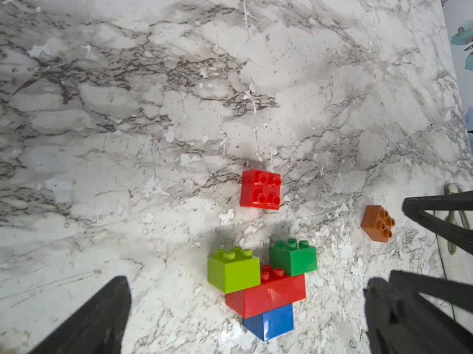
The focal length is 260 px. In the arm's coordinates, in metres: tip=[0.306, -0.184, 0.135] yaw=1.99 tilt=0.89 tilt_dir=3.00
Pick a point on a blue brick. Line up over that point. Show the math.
Blue brick: at (271, 324)
Spot straight below the gripper: (157, 249)
Offset right in the image: about 0.084 m
Offset up in the image: about -0.055 m
Image right, in the arm's axes = (cos(yaw), sin(yaw)) = (cos(1.99), sin(1.99)) = (-0.407, 0.913)
Image up, in the arm's axes = (-sin(yaw), cos(yaw)) = (-0.913, -0.407)
Move = offset right * image right + offset up * image up = 0.084 * (-0.407, 0.913) + (-0.055) * (-0.913, -0.407) = (0.016, 0.099) m
Goal = tip + move = (0.306, -0.184) + (0.016, 0.099) = (0.322, -0.085) m
Length of the move = sqrt(0.016^2 + 0.099^2) = 0.100 m
Lined up already (within 0.02 m)? 0.100 >= 0.02, so no
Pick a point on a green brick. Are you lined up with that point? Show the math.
Green brick: at (233, 268)
Spot straight below the gripper: (157, 249)
Offset right in the image: about 0.048 m
Offset up in the image: about -0.013 m
Image right, in the arm's axes = (cos(yaw), sin(yaw)) = (cos(1.99), sin(1.99)) = (-0.407, 0.913)
Image up, in the arm's axes = (-sin(yaw), cos(yaw)) = (-0.913, -0.407)
Move = offset right * image right + offset up * image up = 0.048 * (-0.407, 0.913) + (-0.013) * (-0.913, -0.407) = (-0.008, 0.049) m
Goal = tip + move = (0.306, -0.184) + (-0.008, 0.049) = (0.298, -0.135) m
Length of the move = sqrt((-0.008)^2 + 0.049^2) = 0.050 m
Lined up (within 0.02 m)? 0.050 >= 0.02, so no
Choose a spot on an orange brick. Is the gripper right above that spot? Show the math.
Orange brick: at (378, 224)
Spot straight below the gripper: (157, 249)
Offset right in the image: about 0.252 m
Offset up in the image: about 0.011 m
Image right, in the arm's axes = (cos(yaw), sin(yaw)) = (cos(1.99), sin(1.99)) = (-0.407, 0.913)
Image up, in the arm's axes = (-sin(yaw), cos(yaw)) = (-0.913, -0.407)
Move = offset right * image right + offset up * image up = 0.252 * (-0.407, 0.913) + 0.011 * (-0.913, -0.407) = (-0.113, 0.226) m
Goal = tip + move = (0.306, -0.184) + (-0.113, 0.226) = (0.193, 0.042) m
Length of the move = sqrt((-0.113)^2 + 0.226^2) = 0.253 m
Lined up (within 0.02 m)? 0.253 >= 0.02, so no
